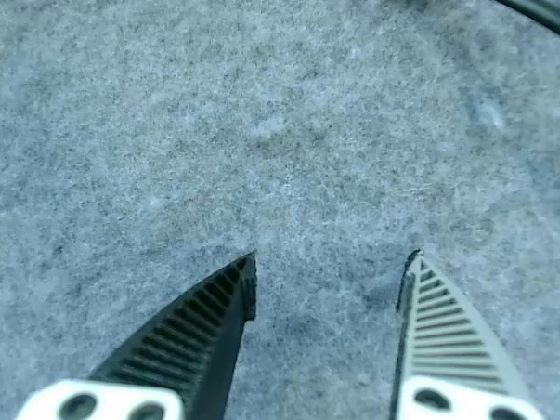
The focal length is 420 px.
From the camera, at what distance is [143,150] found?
15.7 centimetres

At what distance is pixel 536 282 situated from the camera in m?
0.13

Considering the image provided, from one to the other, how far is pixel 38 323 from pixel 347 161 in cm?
12.8

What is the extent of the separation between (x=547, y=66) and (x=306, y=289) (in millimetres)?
106

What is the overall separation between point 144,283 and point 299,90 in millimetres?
89

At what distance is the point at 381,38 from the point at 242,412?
135 mm

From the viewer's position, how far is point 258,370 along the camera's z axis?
14.1 centimetres

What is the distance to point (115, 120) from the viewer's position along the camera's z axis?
160mm

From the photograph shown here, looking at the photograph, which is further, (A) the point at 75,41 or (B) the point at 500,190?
(A) the point at 75,41

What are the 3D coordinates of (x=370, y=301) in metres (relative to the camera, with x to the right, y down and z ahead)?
(0.029, 0.030, 0.138)

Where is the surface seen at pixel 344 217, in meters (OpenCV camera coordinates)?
(0.022, 0.003, 0.142)

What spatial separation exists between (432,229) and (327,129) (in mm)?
48

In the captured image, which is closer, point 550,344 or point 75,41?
point 550,344

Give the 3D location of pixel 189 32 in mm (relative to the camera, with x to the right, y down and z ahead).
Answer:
(-34, -67, 159)

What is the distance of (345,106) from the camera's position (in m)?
0.15

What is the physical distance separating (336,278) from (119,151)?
93mm

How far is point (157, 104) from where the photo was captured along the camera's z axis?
0.517 ft

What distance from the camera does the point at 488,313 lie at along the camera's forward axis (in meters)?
0.13

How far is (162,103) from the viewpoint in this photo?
157mm

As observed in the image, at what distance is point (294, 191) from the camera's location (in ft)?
0.48
